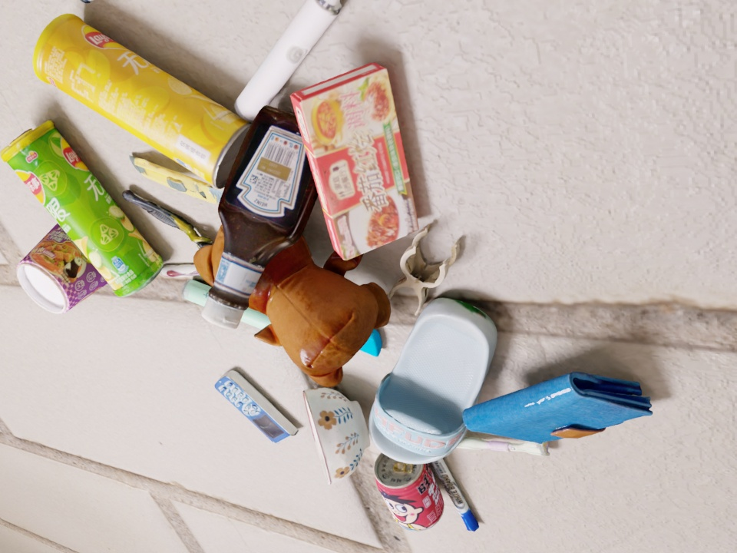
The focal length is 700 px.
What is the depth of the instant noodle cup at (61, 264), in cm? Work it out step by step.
Edge pixels: (32, 248), (79, 302)
Real size across the line of sight ≈ 9.2 cm
Size in pixels = sqrt((79 - 32)^2 + (302 - 248)^2) = 72 px
Depth = focal length * real size / size in pixels = 700 * 9.2 / 72 = 89.4 cm
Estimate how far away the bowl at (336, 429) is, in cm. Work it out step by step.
Edge pixels: (319, 387), (345, 477)
Real size across the line of sight ≈ 11.2 cm
Size in pixels = sqrt((345 - 319)^2 + (477 - 387)^2) = 94 px
Depth = focal length * real size / size in pixels = 700 * 11.2 / 94 = 83.4 cm
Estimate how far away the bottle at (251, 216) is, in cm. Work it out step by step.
Edge pixels: (294, 116), (213, 324)
Real size across the line of sight ≈ 19.7 cm
Size in pixels = sqrt((294 - 213)^2 + (324 - 116)^2) = 223 px
Depth = focal length * real size / size in pixels = 700 * 19.7 / 223 = 61.8 cm
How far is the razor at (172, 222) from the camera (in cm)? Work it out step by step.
Edge pixels: (126, 190), (210, 244)
Real size across the line of sight ≈ 11.4 cm
Size in pixels = sqrt((210 - 126)^2 + (244 - 190)^2) = 100 px
Depth = focal length * real size / size in pixels = 700 * 11.4 / 100 = 79.8 cm
